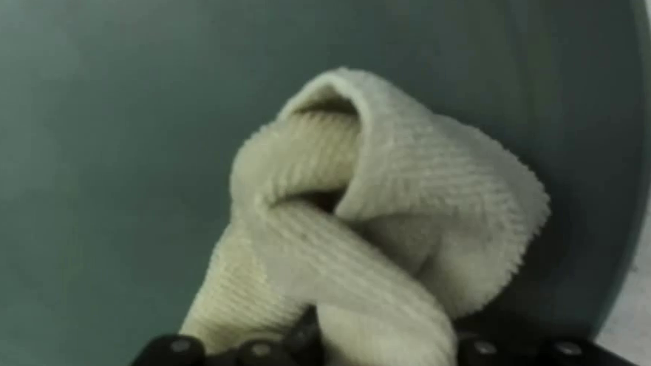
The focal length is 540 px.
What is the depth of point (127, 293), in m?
0.187
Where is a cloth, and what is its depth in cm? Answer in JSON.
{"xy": [389, 209], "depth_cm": 12.6}
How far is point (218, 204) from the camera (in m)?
0.172
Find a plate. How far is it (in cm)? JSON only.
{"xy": [15, 120], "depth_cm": 16.5}
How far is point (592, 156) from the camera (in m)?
0.142
